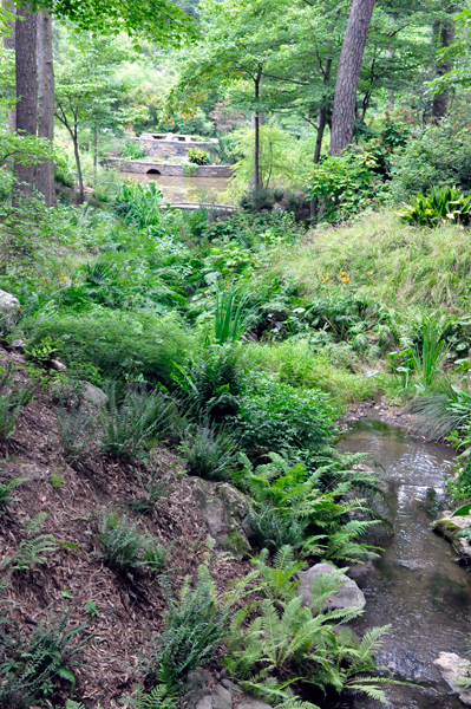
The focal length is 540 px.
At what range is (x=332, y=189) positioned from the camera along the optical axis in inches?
466

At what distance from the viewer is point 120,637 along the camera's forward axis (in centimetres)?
255

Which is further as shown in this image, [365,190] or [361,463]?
[365,190]

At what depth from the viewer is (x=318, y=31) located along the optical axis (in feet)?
39.5

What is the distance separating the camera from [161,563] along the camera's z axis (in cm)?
301

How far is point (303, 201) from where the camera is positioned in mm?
14742

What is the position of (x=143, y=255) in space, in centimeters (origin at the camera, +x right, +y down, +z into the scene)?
(-167, -179, 987)

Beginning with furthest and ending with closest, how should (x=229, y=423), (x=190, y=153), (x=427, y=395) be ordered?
(x=190, y=153)
(x=427, y=395)
(x=229, y=423)

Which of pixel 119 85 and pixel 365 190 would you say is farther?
pixel 119 85

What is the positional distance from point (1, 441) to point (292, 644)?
195 centimetres

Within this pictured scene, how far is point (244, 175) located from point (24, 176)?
9139mm

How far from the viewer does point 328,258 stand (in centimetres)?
955

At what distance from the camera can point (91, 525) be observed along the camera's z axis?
3025mm

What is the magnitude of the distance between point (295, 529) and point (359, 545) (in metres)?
0.54

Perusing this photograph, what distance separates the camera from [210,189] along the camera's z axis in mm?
21297

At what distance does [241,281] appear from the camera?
9242mm

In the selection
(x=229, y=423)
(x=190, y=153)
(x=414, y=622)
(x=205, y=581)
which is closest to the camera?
(x=205, y=581)

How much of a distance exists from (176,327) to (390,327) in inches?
148

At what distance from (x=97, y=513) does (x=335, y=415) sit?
10.9ft

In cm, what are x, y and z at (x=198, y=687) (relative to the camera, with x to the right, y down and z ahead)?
(-17, 153, 251)

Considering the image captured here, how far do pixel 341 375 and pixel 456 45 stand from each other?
15.8 feet

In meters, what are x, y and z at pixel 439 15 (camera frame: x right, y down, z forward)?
(4.81, -7.97, 12.84)
